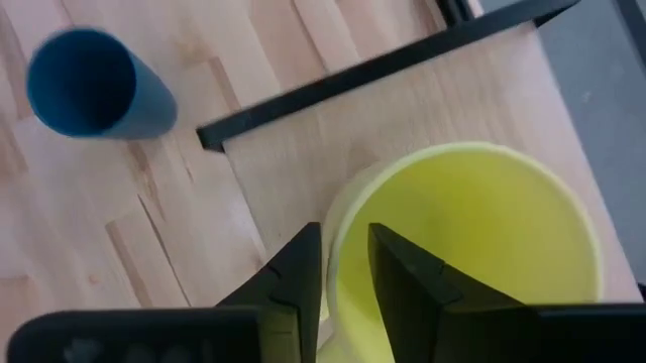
How far forward until the jaws are level with the yellow mug?

~3.2 cm

How far must the arm move sideways so the gripper is aligned with the yellow mug?

6.6 cm right

how far to the dark blue cup from the fingertips

~29.4 cm

